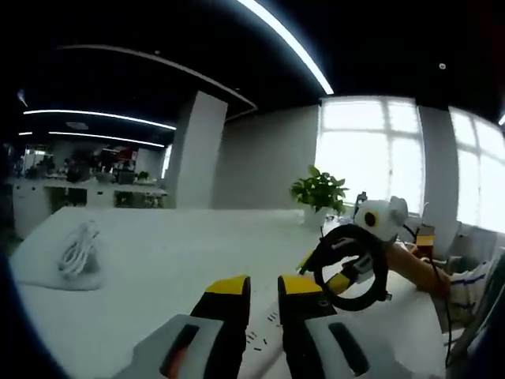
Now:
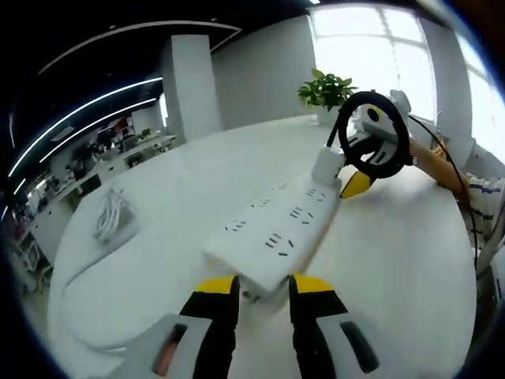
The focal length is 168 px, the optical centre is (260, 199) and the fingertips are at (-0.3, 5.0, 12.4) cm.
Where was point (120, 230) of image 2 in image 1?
[83, 276]
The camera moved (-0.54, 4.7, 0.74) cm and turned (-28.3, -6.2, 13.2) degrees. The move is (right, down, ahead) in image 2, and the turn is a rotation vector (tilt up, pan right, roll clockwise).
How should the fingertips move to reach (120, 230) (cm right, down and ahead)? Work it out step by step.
Same point in image 1: (83, 276)
Lens distortion: too large to triangulate
Depth ≈ 21.2 cm
Right of the camera ≈ -24.5 cm
Down from the camera ≈ 5.4 cm
From the fingertips = (right, down, depth) − fingertips = (-24.5, 5.4, 21.2) − (-0.3, 5.0, 12.4) = (-24.2, 0.4, 8.8) cm
Would closing now pinch that exact spot? no
